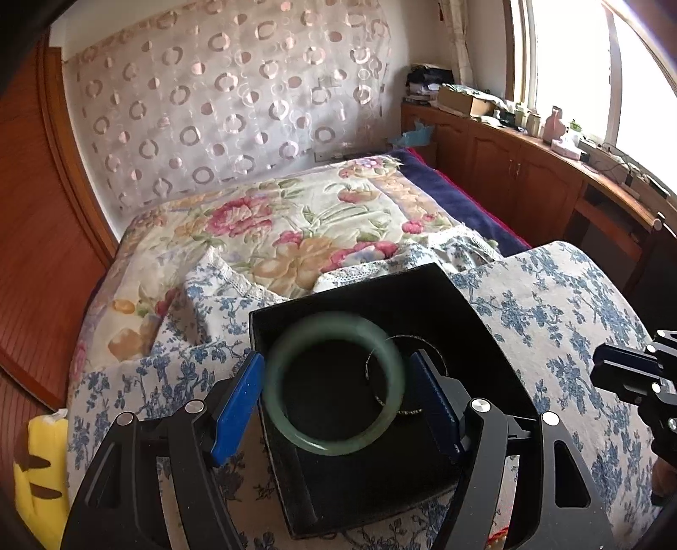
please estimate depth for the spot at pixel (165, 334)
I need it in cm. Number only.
49.1

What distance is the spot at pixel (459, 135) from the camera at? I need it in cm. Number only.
129.8

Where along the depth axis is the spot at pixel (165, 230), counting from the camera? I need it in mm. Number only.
880

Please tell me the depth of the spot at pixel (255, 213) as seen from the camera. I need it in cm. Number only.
92.1

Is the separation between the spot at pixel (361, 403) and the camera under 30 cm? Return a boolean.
true

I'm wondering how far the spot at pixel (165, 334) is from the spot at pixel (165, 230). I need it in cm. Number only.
60.6

